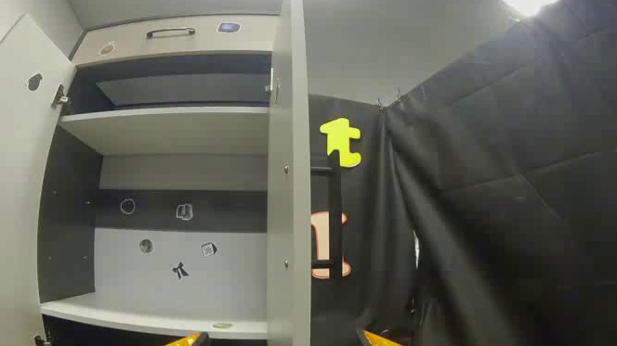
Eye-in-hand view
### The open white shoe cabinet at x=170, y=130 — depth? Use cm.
60.5 cm.

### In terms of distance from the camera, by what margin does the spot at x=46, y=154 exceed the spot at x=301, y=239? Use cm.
21.9 cm.

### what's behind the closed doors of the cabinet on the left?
the cabinet doors are actually open, showing mostly empty shelves.

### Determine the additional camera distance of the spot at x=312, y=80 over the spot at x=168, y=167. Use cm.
68.1 cm.

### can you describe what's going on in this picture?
an open cabinet with pale shelves and doors stands on the left, with small stickers on its back panel and other parts. to the right, dark fabric hangs over the walls, with a bright light above. tips of what look like orange and black gripper fingers poke in at the bottom edge.

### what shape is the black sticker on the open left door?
a heart-like shape

